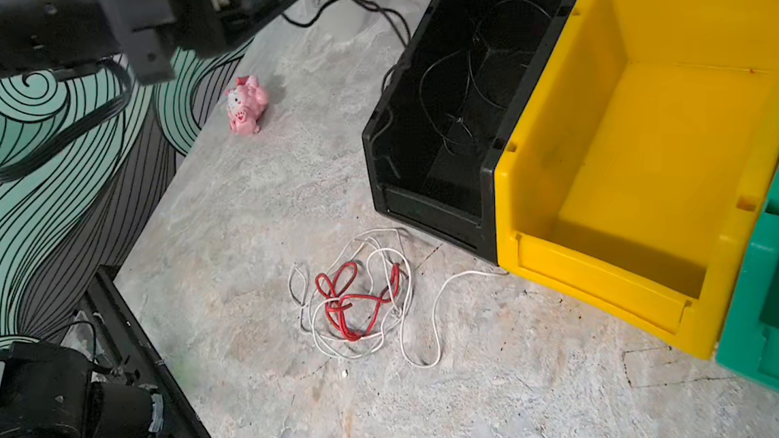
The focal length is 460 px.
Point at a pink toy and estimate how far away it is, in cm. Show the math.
Position in the image: (249, 100)
Edges: (244, 77), (252, 133)
Size in the image = √((252 − 244)² + (133 − 77)²) = 57 px
Actual size ≈ 6.7 cm
Depth = focal length × actual size ÷ size in the image = 460 × 6.7 ÷ 57 = 54.1 cm
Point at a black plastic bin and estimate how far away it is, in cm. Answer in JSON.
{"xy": [453, 100], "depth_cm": 39.2}
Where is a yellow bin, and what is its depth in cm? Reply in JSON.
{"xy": [639, 159], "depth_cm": 29.7}
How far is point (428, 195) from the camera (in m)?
0.385
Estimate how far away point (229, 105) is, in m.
0.572
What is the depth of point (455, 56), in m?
0.380
